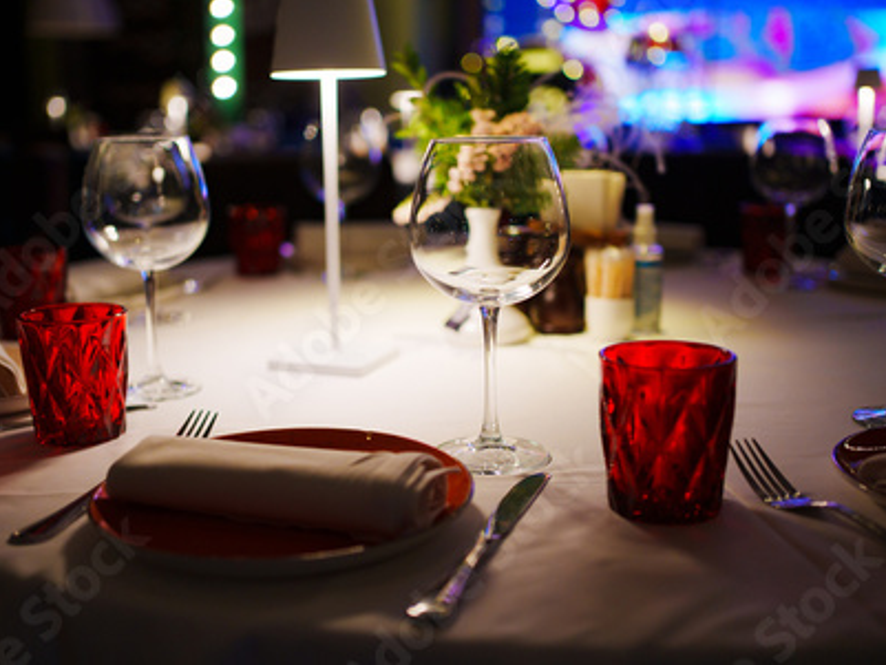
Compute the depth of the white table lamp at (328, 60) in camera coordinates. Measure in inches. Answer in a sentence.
The distance between the lens and the white table lamp at (328, 60) is 54.6 inches.
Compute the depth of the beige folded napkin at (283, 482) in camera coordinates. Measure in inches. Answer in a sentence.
The distance between the lens and the beige folded napkin at (283, 482) is 34.7 inches.
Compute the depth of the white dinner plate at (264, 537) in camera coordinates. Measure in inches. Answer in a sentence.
The distance between the lens and the white dinner plate at (264, 537) is 34.5 inches.
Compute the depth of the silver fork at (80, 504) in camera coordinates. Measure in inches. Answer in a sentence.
The distance between the lens and the silver fork at (80, 504) is 37.3 inches.
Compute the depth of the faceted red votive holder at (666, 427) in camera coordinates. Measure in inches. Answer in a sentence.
The distance between the lens and the faceted red votive holder at (666, 427) is 36.1 inches.
